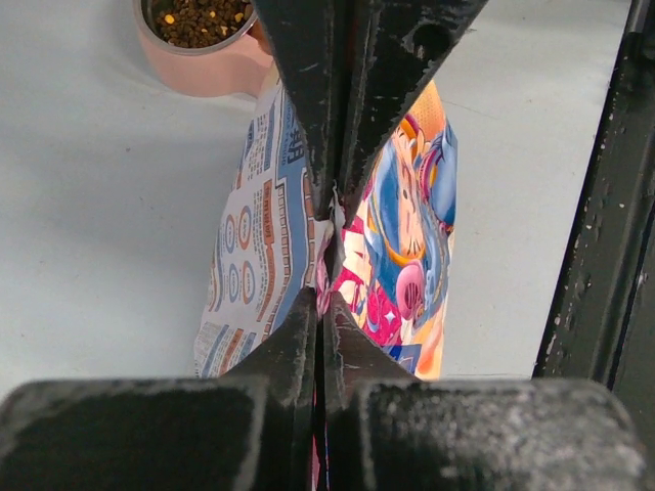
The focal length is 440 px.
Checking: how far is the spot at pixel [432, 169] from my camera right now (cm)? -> 27.6 cm
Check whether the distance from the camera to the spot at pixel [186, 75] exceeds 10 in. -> yes
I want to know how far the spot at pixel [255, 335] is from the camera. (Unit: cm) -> 20.5 cm
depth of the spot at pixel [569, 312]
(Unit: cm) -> 40.6 cm
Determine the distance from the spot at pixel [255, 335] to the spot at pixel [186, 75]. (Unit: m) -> 0.342 m
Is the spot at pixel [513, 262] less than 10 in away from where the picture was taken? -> no
